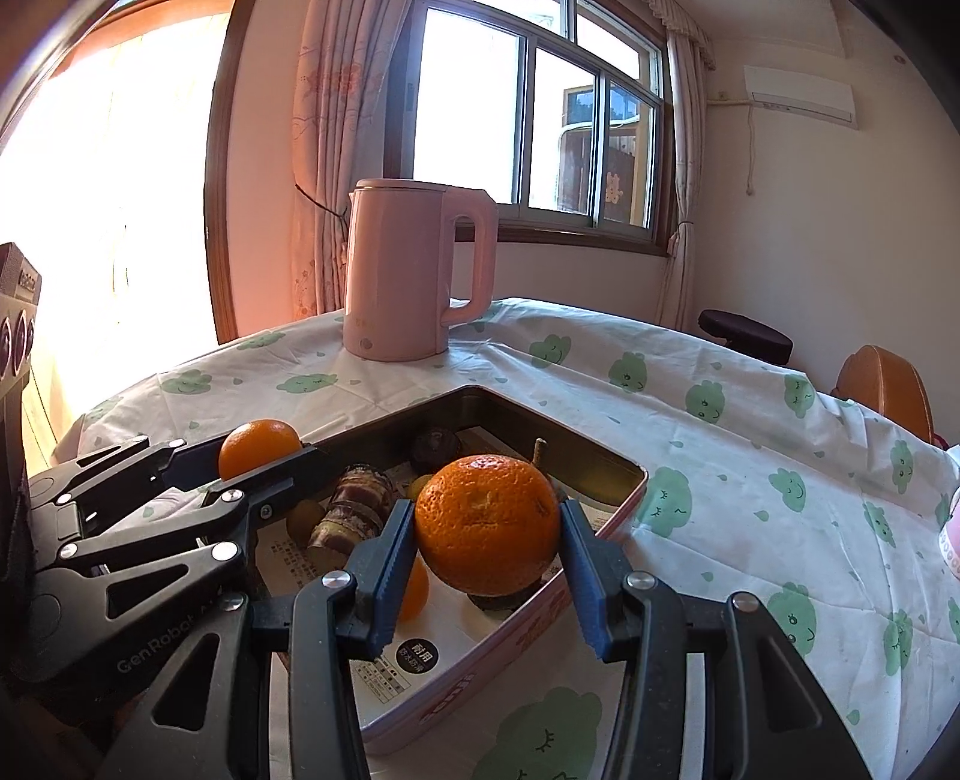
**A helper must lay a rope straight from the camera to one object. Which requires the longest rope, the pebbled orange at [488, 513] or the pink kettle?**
The pink kettle.

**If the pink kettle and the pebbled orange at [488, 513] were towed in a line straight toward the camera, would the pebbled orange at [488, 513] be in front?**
Yes.

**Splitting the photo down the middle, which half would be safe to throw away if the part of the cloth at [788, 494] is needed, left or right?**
Left.

